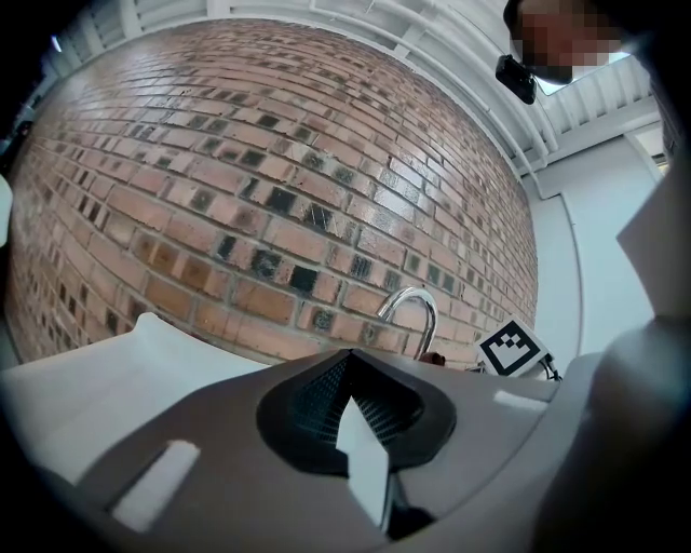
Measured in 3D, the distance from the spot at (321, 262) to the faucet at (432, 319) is 23.8cm.
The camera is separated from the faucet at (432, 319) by 28.5cm.
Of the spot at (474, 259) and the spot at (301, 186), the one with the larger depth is the spot at (474, 259).
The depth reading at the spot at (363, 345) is 31.9cm.
